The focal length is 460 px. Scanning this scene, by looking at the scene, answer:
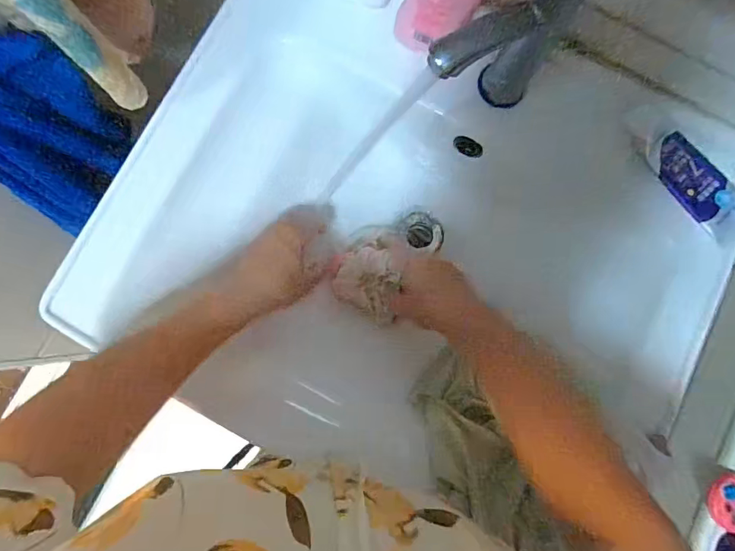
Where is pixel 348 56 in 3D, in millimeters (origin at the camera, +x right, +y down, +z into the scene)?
(-20, -237, 498)

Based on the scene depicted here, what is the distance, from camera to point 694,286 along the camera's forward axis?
46.5 centimetres

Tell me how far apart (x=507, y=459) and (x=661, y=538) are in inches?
5.27

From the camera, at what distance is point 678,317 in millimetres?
464

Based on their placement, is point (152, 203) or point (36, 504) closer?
point (36, 504)

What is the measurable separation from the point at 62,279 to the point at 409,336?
0.353m

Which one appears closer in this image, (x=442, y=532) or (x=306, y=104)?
(x=442, y=532)

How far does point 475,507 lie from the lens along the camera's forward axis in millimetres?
439

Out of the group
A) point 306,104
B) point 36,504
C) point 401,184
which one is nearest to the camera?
point 36,504

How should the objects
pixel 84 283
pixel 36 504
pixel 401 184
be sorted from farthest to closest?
pixel 401 184 → pixel 84 283 → pixel 36 504

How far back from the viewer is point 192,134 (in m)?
0.457

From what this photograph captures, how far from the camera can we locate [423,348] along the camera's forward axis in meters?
0.529

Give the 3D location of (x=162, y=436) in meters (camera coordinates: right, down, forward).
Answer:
(-0.166, 0.131, 0.380)

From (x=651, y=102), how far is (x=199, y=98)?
1.499ft

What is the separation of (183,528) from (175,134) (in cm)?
35.3

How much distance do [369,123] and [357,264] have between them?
0.542 feet

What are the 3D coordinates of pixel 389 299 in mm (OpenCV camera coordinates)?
(26, 28, 552)

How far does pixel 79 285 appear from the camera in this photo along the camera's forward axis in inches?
17.06

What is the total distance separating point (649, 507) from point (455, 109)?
0.430 metres

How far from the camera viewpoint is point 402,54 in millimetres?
507

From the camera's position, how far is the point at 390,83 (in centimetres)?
51.9

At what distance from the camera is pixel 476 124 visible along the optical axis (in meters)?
0.541

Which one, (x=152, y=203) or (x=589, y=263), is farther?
(x=589, y=263)
